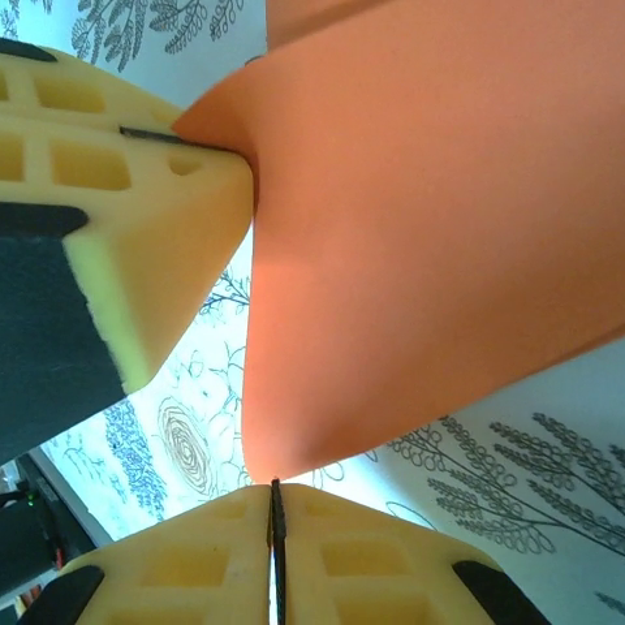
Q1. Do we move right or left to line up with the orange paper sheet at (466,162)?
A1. Right.

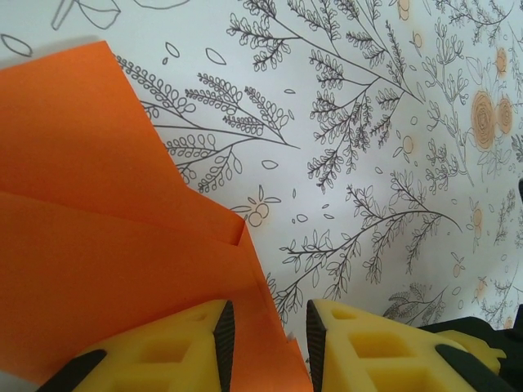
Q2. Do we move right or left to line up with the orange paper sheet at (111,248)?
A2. Left.

